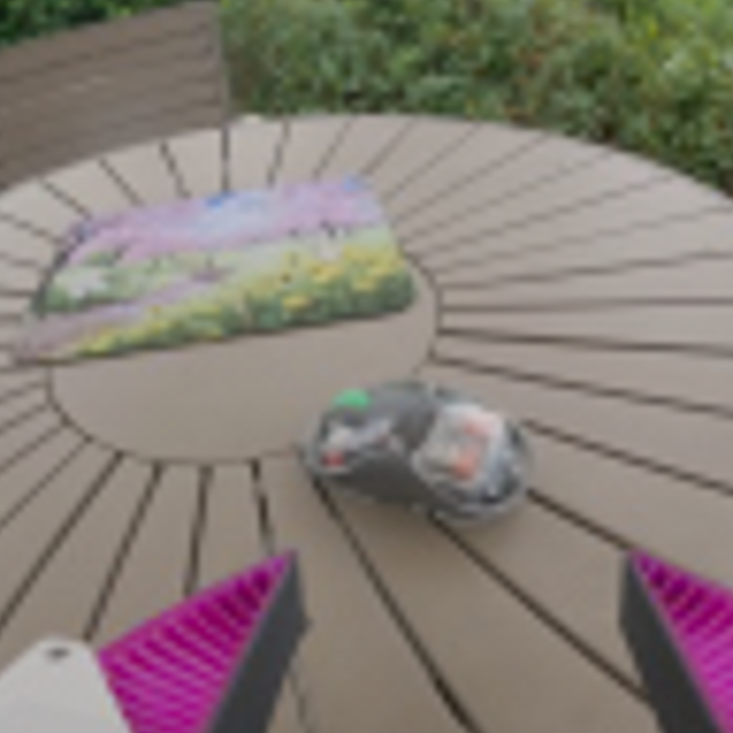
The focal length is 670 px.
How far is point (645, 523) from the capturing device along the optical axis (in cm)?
26.7

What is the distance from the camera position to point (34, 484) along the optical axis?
1.020 ft

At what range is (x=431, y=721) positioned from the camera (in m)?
0.210

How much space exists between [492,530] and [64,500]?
20.4cm

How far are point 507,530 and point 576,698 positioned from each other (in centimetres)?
8.2

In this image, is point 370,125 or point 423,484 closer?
point 423,484

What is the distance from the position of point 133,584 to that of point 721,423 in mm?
291

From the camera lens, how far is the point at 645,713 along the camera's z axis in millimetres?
200

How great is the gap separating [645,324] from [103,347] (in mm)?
336

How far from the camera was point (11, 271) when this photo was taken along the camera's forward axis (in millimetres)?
495

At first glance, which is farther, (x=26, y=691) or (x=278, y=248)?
(x=278, y=248)

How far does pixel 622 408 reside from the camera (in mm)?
325

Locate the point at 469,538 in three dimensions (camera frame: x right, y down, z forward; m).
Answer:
(0.042, 0.073, 0.273)

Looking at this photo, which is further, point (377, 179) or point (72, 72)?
point (72, 72)

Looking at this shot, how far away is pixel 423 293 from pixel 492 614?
0.762 ft

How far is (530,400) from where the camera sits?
13.32 inches

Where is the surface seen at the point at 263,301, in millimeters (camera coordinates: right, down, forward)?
(-67, -41, 428)

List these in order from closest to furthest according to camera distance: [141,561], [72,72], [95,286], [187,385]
[141,561] < [187,385] < [95,286] < [72,72]

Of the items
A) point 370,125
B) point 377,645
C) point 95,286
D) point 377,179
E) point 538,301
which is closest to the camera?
point 377,645

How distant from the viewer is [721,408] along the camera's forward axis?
0.316 m

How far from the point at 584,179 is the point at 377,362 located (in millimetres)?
314

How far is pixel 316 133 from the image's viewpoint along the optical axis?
70.0cm

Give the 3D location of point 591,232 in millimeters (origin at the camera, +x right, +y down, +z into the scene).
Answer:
(169, -100, 478)
